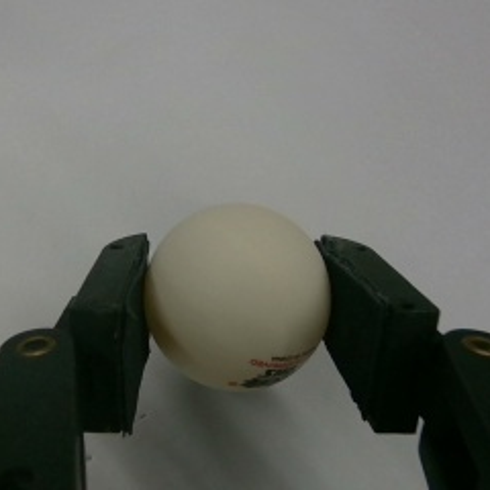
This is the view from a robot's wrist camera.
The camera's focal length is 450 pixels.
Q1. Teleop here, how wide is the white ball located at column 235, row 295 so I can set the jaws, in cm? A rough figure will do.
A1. 3 cm.

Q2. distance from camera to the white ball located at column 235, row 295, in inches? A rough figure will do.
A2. 3 in.

